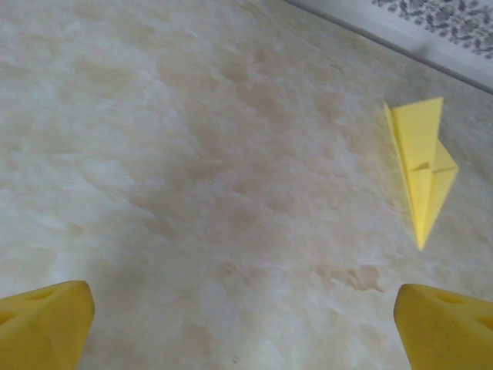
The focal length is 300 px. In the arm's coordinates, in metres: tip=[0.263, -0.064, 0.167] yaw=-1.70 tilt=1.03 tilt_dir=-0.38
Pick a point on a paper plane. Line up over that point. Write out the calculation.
Paper plane: pixel (428, 169)
Going straight down, the gripper lands at: (161, 333)
Gap right in the image: about 0.288 m
Gap up in the image: about 0.186 m
Image right, in the arm's axes = (cos(yaw), sin(yaw)) = (cos(-1.70), sin(-1.70)) = (-0.129, -0.992)
Image up, in the arm's axes = (-sin(yaw), cos(yaw)) = (0.992, -0.129)
Move = gap right * image right + gap up * image up = 0.288 * (-0.129, -0.992) + 0.186 * (0.992, -0.129) = (0.147, -0.310) m
Goal = tip + move = (0.263, -0.064) + (0.147, -0.310) = (0.410, -0.374) m
Length of the move = sqrt(0.147^2 + (-0.310)^2) = 0.343 m
Lined up before moving (within 0.02 m)? 0.343 >= 0.02, so no
